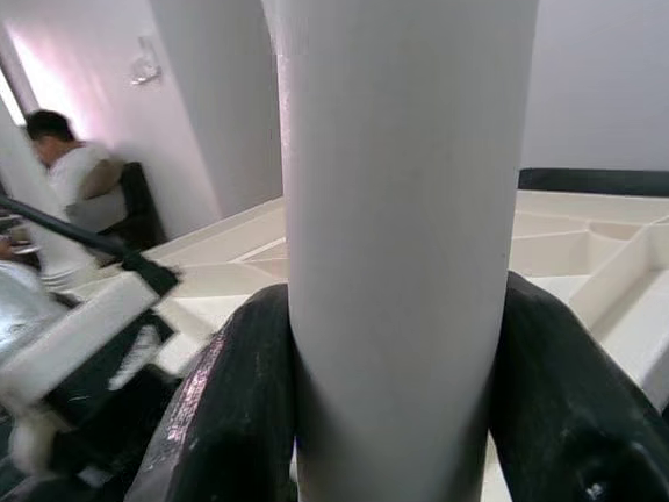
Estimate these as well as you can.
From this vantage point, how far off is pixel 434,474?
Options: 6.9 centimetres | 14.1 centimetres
6.9 centimetres
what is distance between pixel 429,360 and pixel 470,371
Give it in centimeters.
0.8 centimetres
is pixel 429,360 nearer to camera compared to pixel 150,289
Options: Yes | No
Yes
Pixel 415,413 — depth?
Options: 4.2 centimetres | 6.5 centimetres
6.5 centimetres
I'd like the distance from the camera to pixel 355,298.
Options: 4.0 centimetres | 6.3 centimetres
6.3 centimetres
